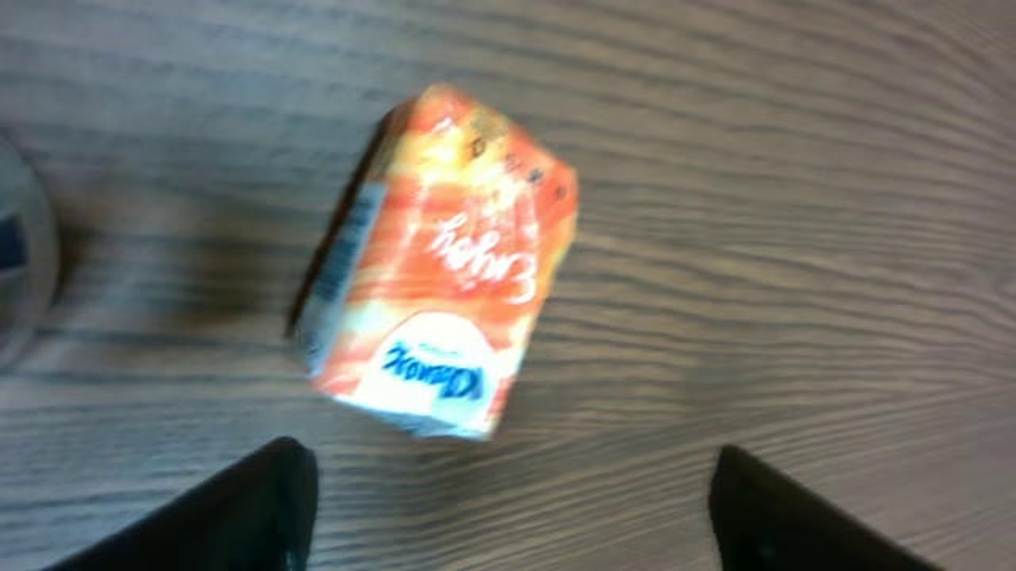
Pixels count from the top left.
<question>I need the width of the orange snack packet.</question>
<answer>5.3 centimeters</answer>
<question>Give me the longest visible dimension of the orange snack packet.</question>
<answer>7.8 centimeters</answer>
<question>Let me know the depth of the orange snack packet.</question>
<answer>12.3 centimeters</answer>
